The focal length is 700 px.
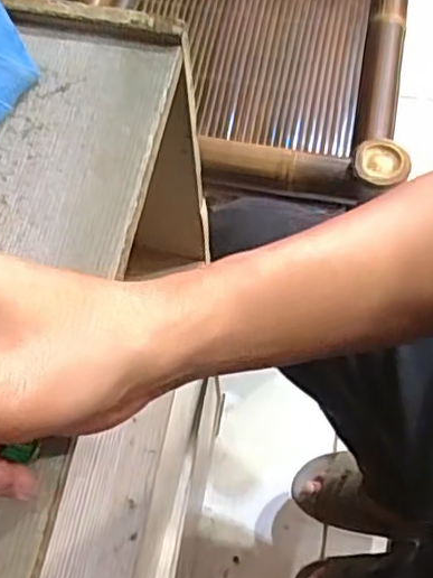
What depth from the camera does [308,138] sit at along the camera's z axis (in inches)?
42.67

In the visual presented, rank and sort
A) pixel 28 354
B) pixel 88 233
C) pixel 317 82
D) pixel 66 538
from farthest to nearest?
pixel 317 82 > pixel 66 538 > pixel 88 233 > pixel 28 354

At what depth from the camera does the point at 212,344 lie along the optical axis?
0.890 feet

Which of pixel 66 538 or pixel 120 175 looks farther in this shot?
pixel 66 538

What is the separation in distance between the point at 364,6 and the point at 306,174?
0.425 meters

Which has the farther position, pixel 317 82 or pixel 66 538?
pixel 317 82

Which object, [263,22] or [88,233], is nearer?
[88,233]

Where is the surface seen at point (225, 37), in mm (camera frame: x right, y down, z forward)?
(14, -399, 1083)

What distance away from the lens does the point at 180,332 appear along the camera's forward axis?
0.841 ft

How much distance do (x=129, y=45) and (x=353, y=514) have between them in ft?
2.687

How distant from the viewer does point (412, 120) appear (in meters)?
1.382

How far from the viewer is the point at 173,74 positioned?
0.342 m

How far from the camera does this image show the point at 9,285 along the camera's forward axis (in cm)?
22.7

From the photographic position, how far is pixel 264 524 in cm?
112.8

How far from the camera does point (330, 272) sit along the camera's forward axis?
0.991 ft

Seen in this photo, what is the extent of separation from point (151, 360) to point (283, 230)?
0.507 m

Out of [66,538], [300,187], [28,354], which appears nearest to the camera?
[28,354]

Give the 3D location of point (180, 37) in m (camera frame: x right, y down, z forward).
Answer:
(-0.018, -0.128, 0.349)

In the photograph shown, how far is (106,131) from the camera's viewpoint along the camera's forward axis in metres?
0.334

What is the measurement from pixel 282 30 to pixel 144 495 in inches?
32.75

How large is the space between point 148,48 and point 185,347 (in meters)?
0.170

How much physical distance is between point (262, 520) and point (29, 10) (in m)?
0.939

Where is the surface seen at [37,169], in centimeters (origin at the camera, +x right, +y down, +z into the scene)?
(-8.4, -5.6, 32.7)
